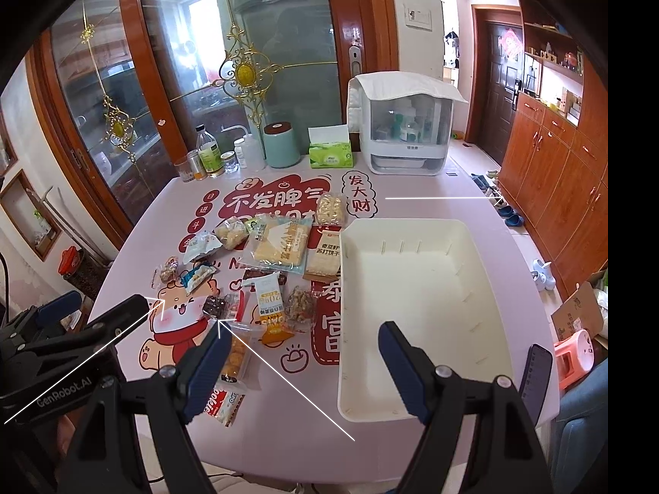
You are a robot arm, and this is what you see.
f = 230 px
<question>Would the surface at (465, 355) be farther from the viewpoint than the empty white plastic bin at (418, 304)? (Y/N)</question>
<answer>N</answer>
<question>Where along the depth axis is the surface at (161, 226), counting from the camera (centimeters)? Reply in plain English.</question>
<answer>62.2 cm from the camera.</answer>
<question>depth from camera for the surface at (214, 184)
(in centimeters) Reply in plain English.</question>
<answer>About 71.9 cm.</answer>
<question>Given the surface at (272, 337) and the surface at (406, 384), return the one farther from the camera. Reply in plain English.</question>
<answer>The surface at (272, 337) is further.</answer>
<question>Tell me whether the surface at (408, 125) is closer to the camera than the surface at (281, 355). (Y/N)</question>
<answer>N</answer>
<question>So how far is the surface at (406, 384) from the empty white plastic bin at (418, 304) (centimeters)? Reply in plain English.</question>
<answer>Just about 32.8 cm.</answer>
